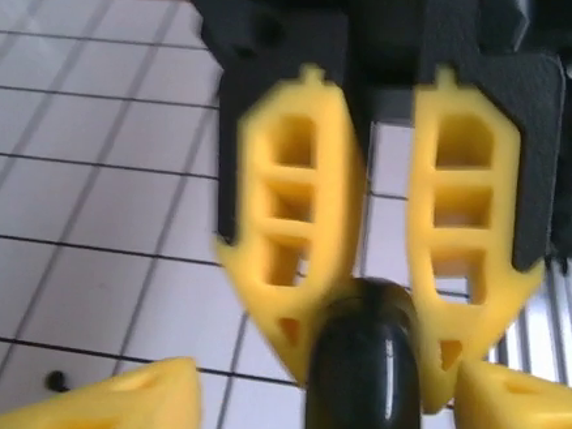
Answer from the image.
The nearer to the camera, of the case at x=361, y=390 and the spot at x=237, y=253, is the case at x=361, y=390.
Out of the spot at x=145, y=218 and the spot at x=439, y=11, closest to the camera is the spot at x=439, y=11.
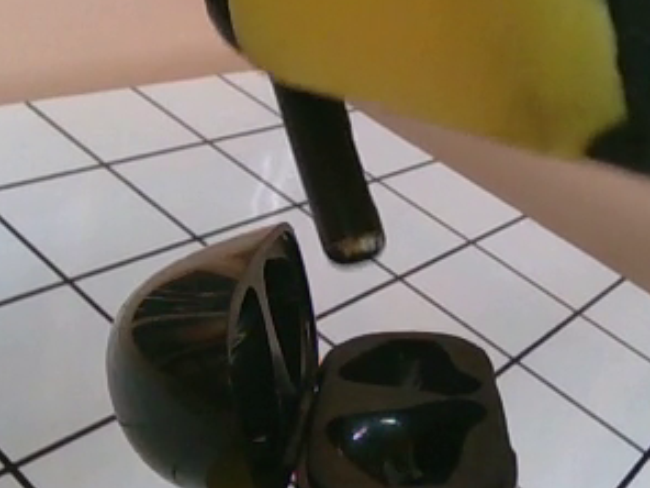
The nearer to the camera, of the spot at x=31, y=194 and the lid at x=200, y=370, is the lid at x=200, y=370.
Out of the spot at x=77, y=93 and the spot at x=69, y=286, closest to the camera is the spot at x=69, y=286.
